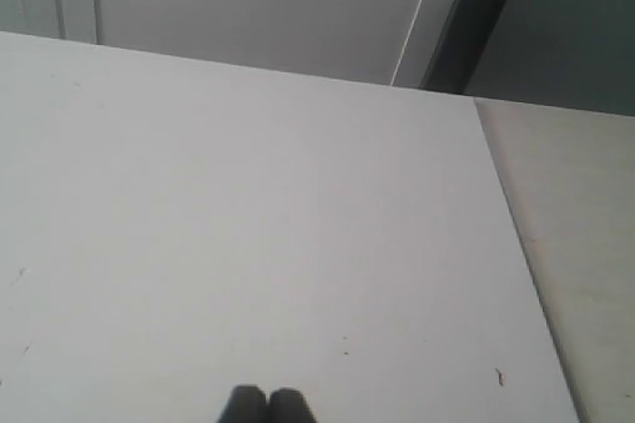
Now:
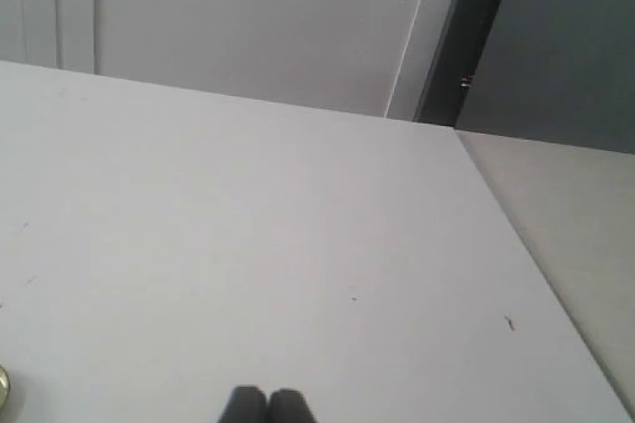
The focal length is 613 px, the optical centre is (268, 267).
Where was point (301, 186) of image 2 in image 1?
[299, 198]
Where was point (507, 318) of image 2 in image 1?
[497, 371]
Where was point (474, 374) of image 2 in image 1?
out of view
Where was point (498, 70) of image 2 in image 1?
[527, 14]
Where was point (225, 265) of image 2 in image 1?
[217, 314]
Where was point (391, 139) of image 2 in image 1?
[400, 119]
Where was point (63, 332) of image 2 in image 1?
[59, 412]
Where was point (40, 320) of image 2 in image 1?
[37, 398]
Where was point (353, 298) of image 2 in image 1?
[344, 351]
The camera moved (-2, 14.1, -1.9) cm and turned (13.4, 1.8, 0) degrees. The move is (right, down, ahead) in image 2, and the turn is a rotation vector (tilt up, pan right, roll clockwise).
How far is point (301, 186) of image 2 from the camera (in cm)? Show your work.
In image 1: (299, 198)
Lens distortion: small
With the camera's turn undone = (299, 198) rotated by (-13.4, -1.8, 0) degrees = (280, 342)
Shift in y = 342 - 186 = 156 px
Pixels from centre = 342 - 267 = 75 px
Depth = (focal length * move down - pixels from centre * move ahead) / shift = (613 * 14.1 - 75 * (-1.9)) / 156 = (8643.3 - (-142.5)) / 156 = 8785.8 / 156 = 56.3 cm
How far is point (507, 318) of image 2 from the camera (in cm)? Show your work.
In image 1: (497, 371)
Lens distortion: small
With the camera's turn undone = (497, 371) rotated by (-13.4, -1.8, 0) degrees = (491, 525)
Shift in y = 525 - 318 = 207 px
Pixels from centre = 525 - 267 = 258 px
Depth = (focal length * move down - pixels from centre * move ahead) / shift = (613 * 14.1 - 258 * (-1.9)) / 207 = (8643.3 - (-490.2)) / 207 = 9133.5 / 207 = 44.1 cm
